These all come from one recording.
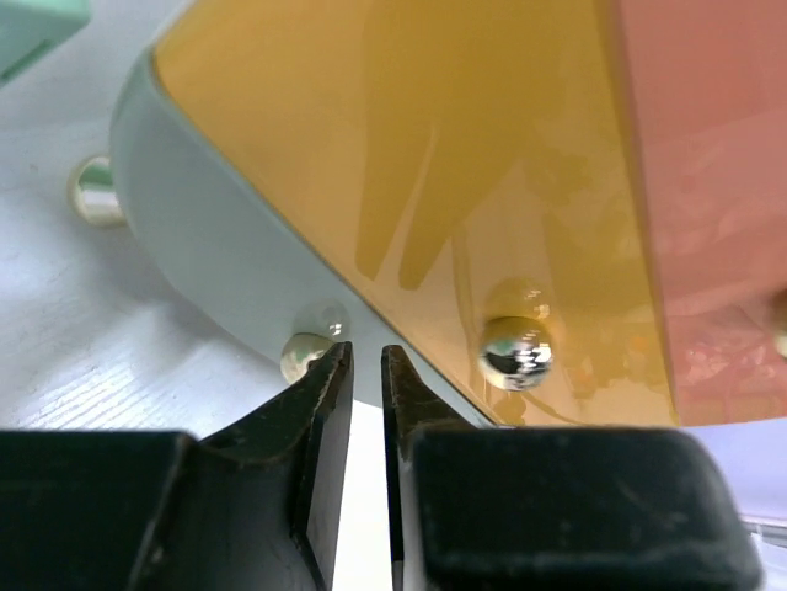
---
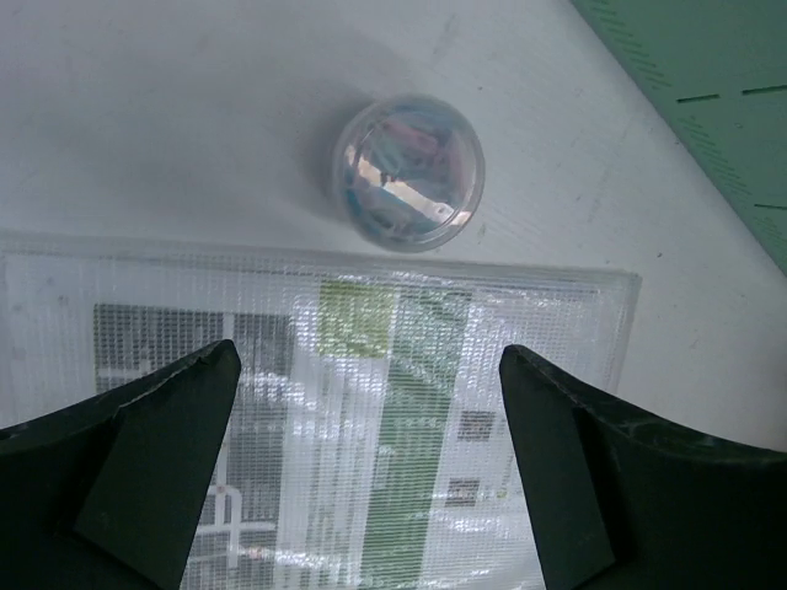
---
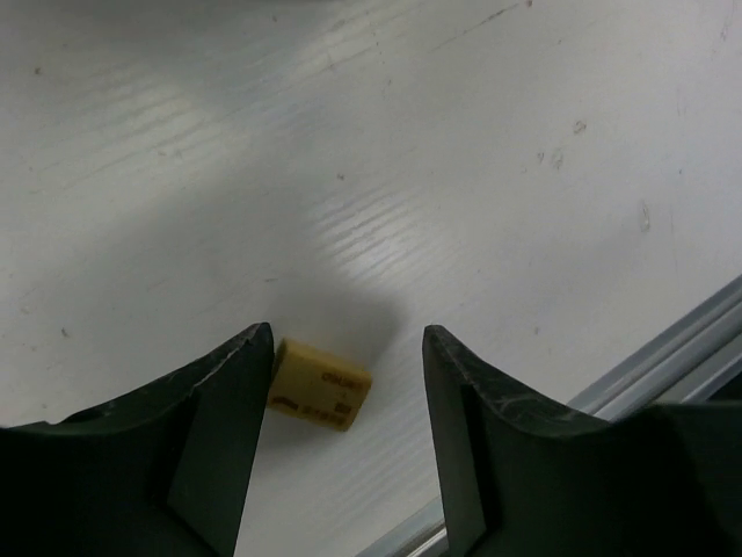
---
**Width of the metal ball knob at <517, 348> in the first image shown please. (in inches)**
That'd be about 0.8 in.

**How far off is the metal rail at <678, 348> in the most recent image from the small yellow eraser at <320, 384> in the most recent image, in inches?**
The distance is about 7.1 in.

